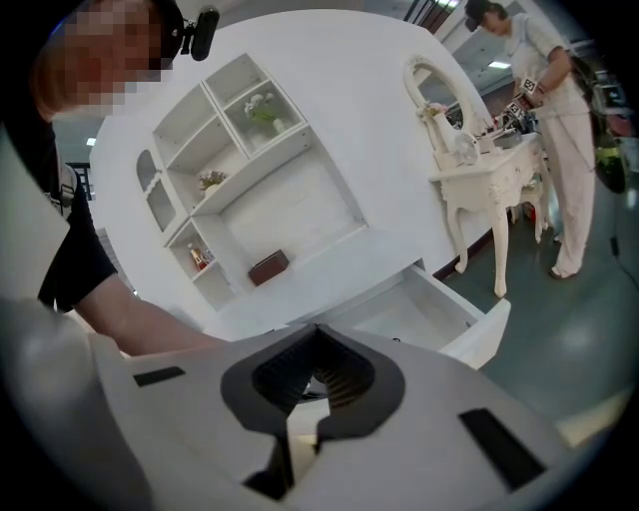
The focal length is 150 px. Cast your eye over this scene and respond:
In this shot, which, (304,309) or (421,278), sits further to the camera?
(304,309)

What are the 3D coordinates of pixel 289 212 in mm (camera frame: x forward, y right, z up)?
(841, -180, 229)

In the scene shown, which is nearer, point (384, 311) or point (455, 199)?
point (384, 311)

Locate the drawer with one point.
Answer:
[468, 329]

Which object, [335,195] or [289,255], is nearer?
[335,195]

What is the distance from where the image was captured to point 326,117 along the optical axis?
0.684 m

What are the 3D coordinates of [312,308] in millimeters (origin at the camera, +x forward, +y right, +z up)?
(358, -20, -141)

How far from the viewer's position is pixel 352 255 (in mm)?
495

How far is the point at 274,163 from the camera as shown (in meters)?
0.694

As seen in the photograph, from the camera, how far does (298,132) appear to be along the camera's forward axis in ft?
1.727

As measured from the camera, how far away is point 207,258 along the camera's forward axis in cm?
80.6

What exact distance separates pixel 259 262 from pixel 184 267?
450mm

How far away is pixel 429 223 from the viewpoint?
87.8 cm

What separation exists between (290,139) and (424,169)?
832 millimetres

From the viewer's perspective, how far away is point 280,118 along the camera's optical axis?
0.574 m

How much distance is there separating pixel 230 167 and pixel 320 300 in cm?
90.8

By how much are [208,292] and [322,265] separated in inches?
29.37

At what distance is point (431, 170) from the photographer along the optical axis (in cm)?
78.2
